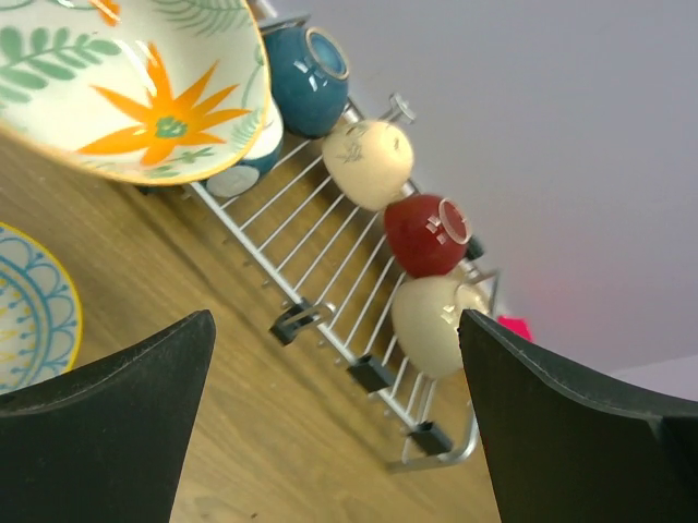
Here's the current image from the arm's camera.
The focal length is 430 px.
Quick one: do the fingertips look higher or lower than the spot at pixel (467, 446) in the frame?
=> higher
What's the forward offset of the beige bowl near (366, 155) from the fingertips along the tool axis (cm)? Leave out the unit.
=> 31.2
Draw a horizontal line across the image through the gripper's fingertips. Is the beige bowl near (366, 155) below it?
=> no
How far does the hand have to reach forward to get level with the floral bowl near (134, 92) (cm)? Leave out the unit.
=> 9.6
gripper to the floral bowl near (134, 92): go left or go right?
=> left
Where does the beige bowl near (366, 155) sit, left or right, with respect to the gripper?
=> right
